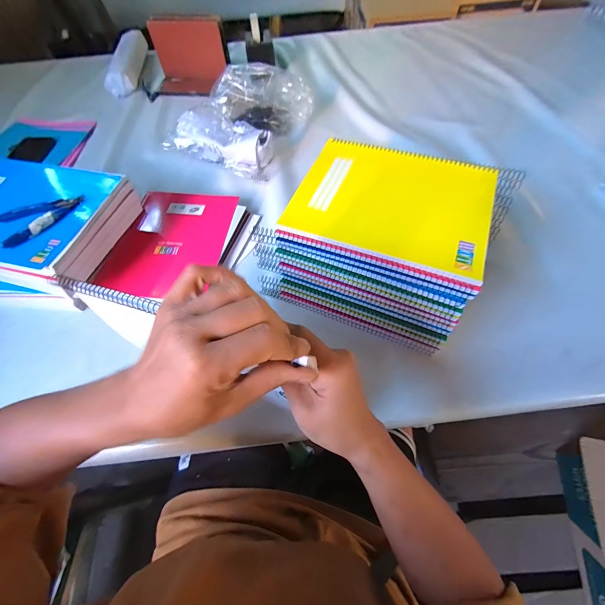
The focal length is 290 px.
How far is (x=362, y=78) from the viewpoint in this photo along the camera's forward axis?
0.815 m

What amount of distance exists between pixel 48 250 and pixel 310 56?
0.936 meters

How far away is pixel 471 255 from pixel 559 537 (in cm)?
97.0

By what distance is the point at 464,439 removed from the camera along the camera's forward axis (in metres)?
0.925

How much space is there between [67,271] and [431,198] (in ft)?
1.681

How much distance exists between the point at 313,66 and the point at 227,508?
43.56 inches

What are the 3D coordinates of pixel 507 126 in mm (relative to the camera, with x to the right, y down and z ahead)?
(456, -391, 641)

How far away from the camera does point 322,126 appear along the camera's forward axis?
2.325 feet

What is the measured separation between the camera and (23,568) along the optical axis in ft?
0.612

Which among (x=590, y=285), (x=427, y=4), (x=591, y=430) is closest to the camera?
(x=590, y=285)

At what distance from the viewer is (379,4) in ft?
4.931

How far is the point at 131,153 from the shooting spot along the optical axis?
70.4cm

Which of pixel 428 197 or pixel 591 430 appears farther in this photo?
pixel 591 430

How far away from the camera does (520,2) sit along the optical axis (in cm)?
135.8

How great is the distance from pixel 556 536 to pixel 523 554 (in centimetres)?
10.2

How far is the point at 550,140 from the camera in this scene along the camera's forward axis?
596mm

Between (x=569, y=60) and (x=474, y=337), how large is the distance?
3.207 ft

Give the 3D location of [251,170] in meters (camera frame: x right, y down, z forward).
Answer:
(-0.112, -0.294, 0.642)

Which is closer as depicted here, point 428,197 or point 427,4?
point 428,197

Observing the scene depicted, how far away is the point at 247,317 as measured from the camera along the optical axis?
0.162m

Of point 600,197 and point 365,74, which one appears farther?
point 365,74

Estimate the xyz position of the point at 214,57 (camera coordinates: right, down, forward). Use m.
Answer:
(-0.241, -0.668, 0.788)

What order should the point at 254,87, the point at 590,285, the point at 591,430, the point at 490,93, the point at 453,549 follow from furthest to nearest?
the point at 591,430
the point at 490,93
the point at 254,87
the point at 590,285
the point at 453,549
